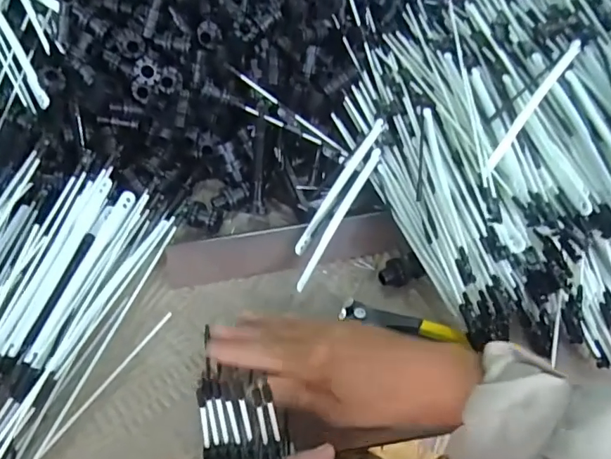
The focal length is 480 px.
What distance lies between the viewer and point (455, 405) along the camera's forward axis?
25.7 cm

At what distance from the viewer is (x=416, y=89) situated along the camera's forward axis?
0.442 m

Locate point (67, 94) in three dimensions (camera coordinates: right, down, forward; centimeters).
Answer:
(-23.5, -13.4, 48.5)

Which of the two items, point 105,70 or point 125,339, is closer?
point 125,339

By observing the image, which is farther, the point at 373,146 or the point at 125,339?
the point at 373,146

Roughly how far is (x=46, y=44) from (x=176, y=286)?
316 millimetres

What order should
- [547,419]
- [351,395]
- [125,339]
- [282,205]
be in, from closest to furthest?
[547,419] → [351,395] → [125,339] → [282,205]

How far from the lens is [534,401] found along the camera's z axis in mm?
246

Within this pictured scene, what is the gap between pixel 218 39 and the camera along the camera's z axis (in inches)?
18.47

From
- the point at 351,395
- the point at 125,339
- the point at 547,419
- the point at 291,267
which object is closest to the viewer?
the point at 547,419

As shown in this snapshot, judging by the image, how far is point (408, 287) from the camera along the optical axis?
40.7cm

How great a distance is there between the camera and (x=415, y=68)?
0.458 meters

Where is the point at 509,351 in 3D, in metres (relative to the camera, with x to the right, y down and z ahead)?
(0.121, 0.072, 0.278)

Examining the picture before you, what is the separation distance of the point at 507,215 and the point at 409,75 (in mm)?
179

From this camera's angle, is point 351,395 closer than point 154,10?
Yes

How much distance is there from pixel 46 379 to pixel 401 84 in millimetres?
377

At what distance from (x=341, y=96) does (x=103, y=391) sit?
0.328 m

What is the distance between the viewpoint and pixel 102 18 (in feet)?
1.610

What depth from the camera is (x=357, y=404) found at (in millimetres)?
281

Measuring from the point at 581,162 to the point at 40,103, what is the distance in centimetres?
48.7

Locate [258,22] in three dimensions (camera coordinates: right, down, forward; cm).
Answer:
(-4.7, -20.7, 48.0)

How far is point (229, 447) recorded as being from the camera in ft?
0.857

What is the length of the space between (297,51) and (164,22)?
0.430ft
